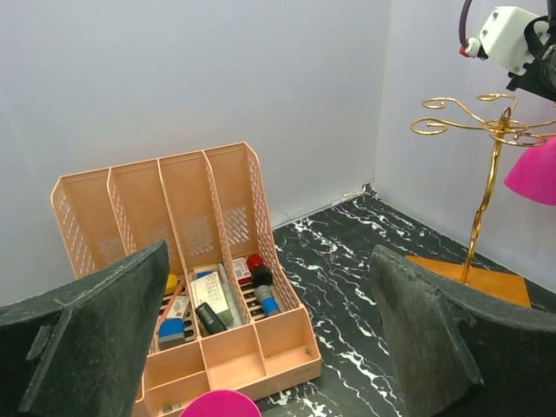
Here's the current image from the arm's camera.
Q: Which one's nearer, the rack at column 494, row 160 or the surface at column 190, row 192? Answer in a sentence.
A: Of the rack at column 494, row 160 and the surface at column 190, row 192, the shallower in depth is the rack at column 494, row 160.
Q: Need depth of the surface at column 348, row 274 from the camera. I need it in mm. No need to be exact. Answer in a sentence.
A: The distance between the lens and the surface at column 348, row 274 is 702 millimetres.
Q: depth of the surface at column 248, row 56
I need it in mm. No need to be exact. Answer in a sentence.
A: The distance between the lens and the surface at column 248, row 56 is 697 millimetres.
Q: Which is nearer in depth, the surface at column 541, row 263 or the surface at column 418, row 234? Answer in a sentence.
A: The surface at column 541, row 263 and the surface at column 418, row 234 differ in depth, and the closer of them is the surface at column 541, row 263.
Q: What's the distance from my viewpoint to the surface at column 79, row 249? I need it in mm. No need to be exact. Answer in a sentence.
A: Along the camera's viewing axis, the surface at column 79, row 249 is 565 millimetres out.
